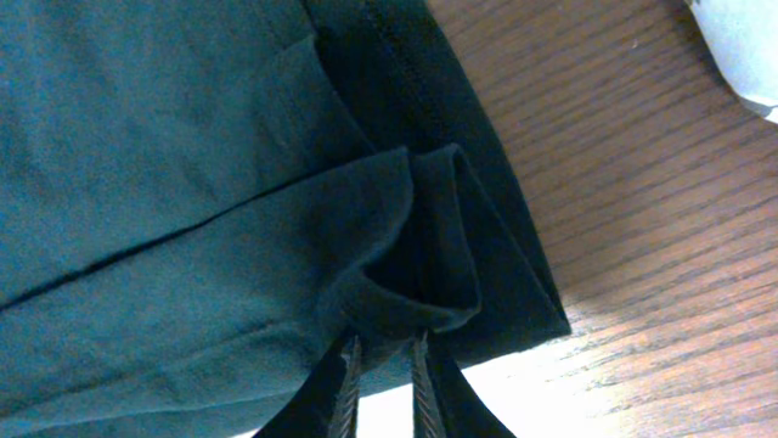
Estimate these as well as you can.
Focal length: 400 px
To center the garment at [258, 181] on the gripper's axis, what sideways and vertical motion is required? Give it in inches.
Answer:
Left 1.5 inches and up 1.3 inches.
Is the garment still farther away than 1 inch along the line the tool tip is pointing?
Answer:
Yes.
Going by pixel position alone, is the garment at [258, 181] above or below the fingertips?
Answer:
Above.
